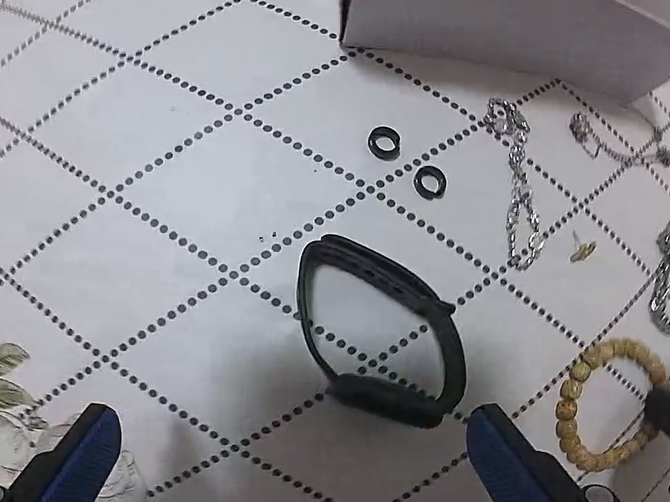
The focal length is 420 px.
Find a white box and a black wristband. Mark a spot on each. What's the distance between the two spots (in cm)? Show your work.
White box: at (603, 6), depth ≈ 10.6 cm
Black wristband: at (374, 394), depth ≈ 14.4 cm
Difference in the image plane ≈ 17.8 cm
Depth difference = 14.4 - 10.6 = 3.8 cm
Straight-line distance = sqrt(difference in the image plane^2 + depth difference^2) = sqrt(17.8^2 + 3.8^2) = 18.2 cm
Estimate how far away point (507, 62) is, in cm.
16.7
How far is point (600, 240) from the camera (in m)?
0.17
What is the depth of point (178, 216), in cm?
16.5
